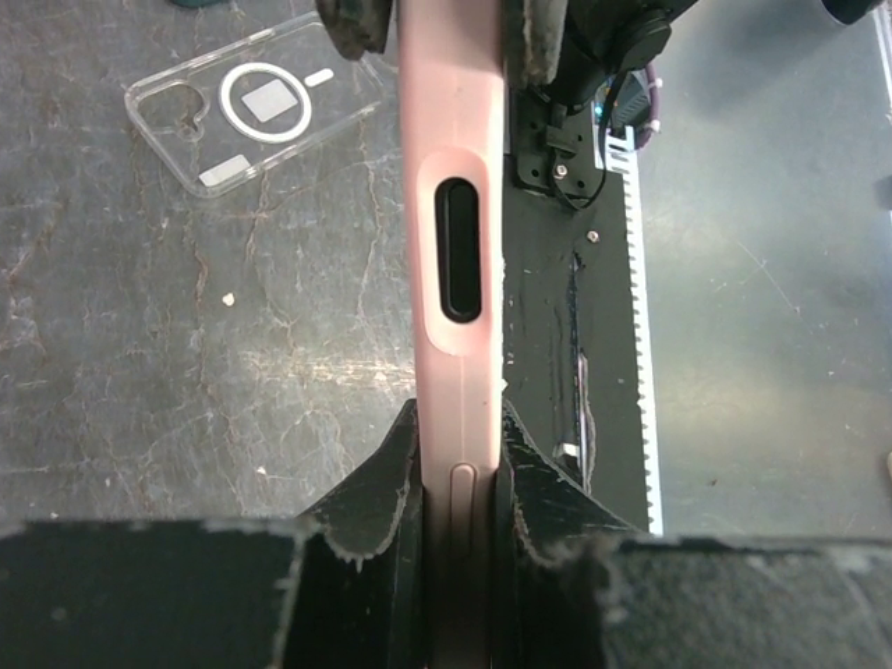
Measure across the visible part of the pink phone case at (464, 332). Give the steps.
Actual size ≈ 1.1 cm
Opposite edges: (415, 334), (500, 332)
Apparent size = sqrt((500 - 415)^2 + (334 - 332)^2) = 85 px
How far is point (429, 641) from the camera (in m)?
0.097
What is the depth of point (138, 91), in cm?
34.7
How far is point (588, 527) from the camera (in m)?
0.074
